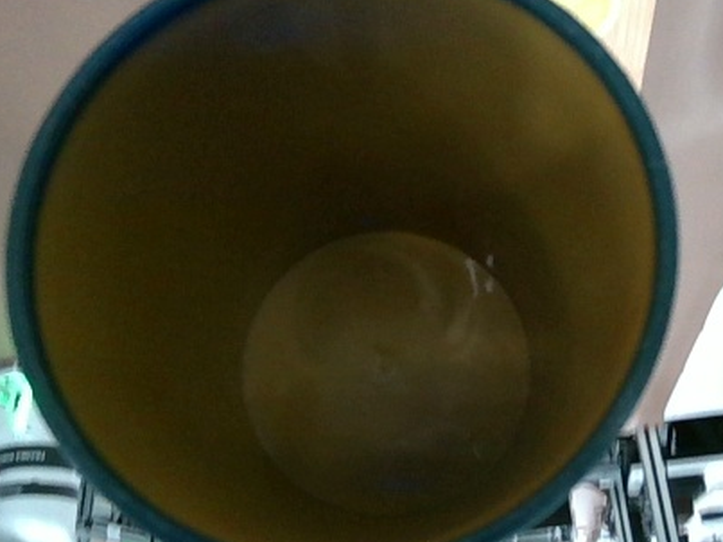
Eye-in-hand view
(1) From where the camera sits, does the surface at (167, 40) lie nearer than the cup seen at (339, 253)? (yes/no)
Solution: yes
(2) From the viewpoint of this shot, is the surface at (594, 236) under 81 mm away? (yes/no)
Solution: no
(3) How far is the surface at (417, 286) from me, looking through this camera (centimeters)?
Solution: 17.3 cm from the camera.
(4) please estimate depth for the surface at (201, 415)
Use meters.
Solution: Somewhere near 0.136 m.
